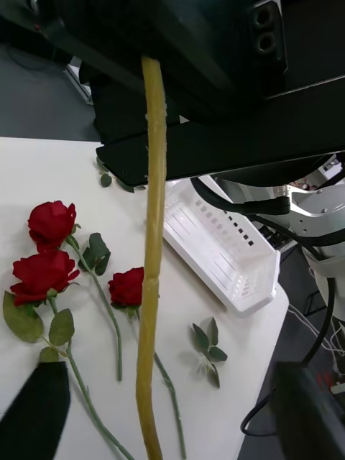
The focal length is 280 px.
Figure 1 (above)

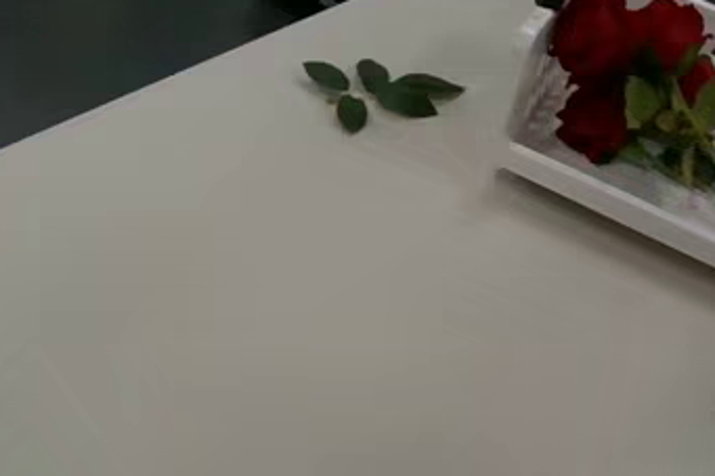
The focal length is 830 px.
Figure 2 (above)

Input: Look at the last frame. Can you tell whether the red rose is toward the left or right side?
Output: right
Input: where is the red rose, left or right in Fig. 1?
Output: left
